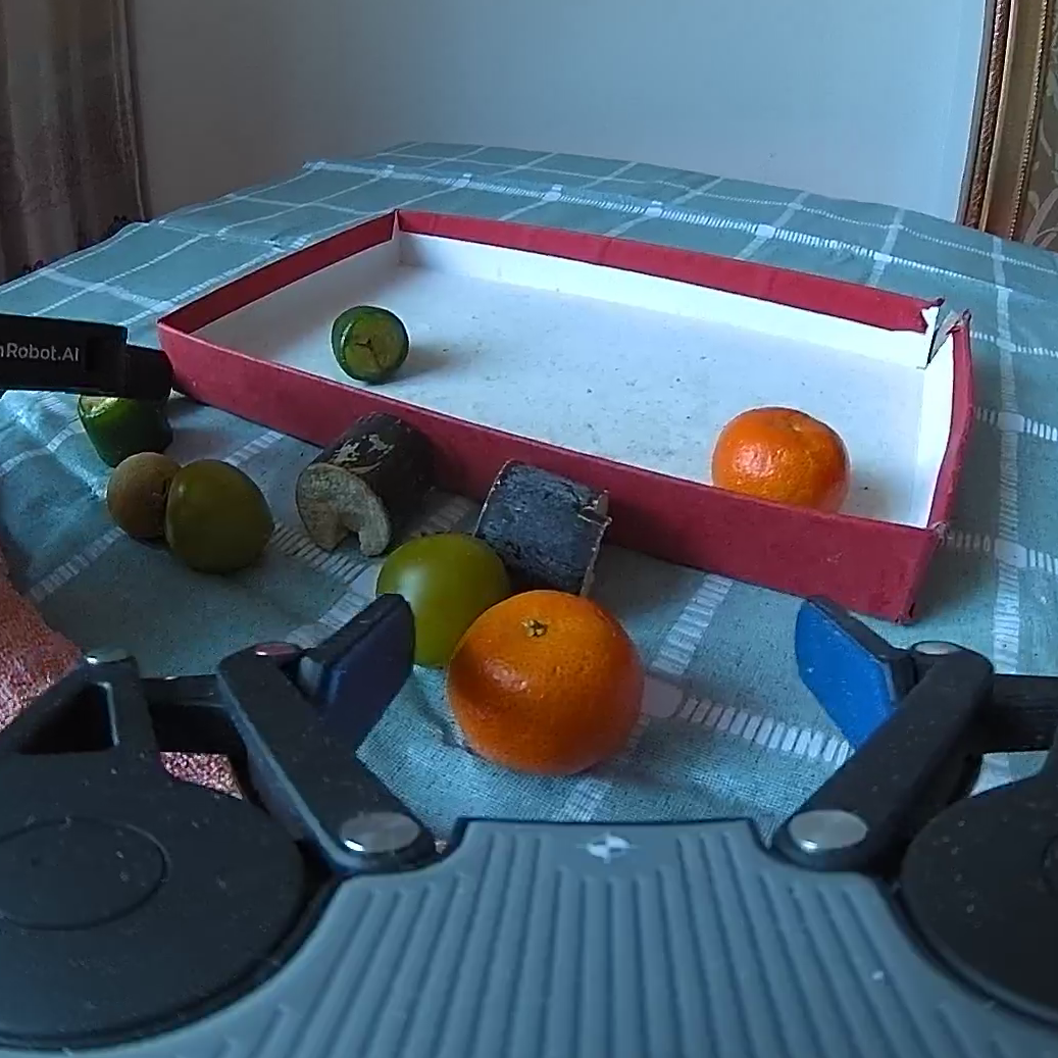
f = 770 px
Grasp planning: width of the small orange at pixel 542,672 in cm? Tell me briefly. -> Something like 4.2 centimeters.
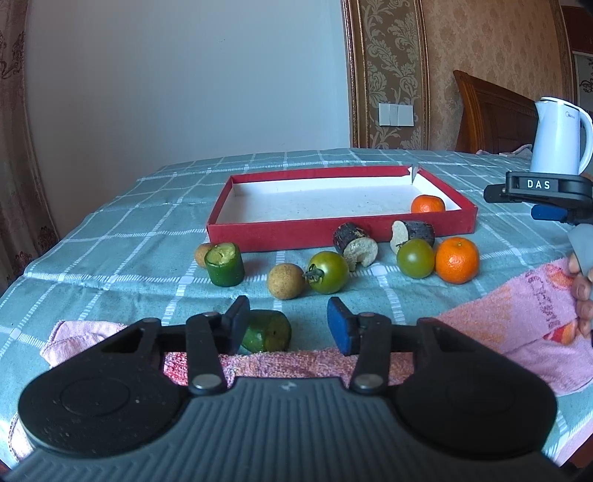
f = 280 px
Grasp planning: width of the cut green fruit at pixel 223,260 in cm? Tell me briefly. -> Something like 3.2 centimeters.
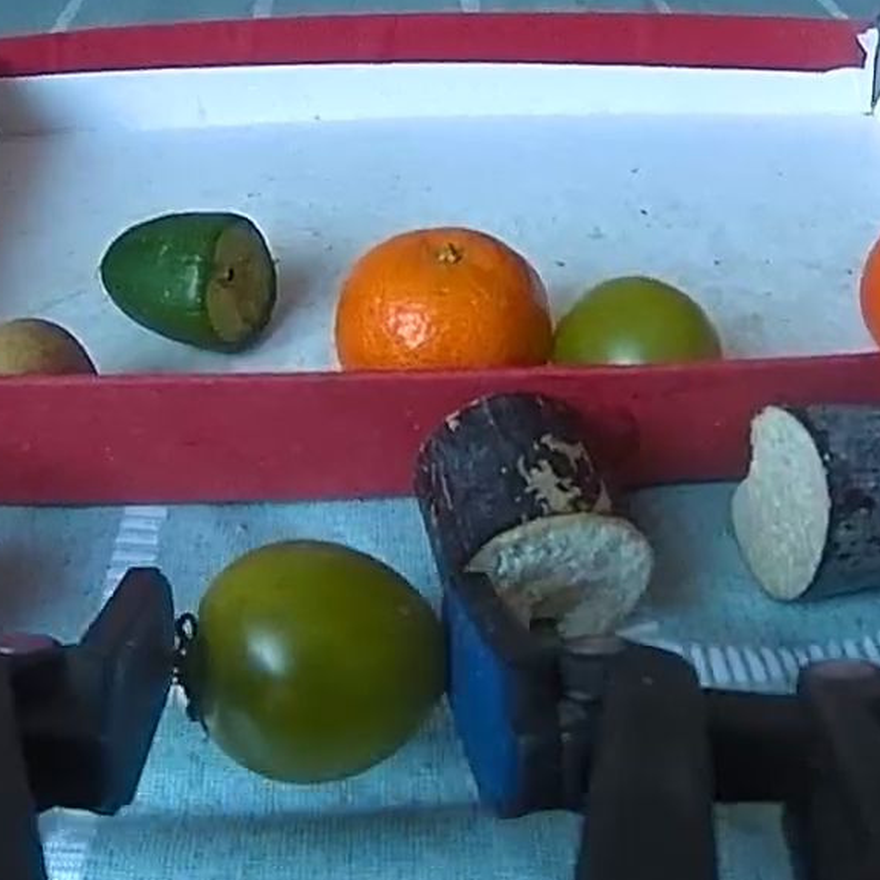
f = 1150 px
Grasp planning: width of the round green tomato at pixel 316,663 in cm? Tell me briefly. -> Something like 3.2 centimeters.
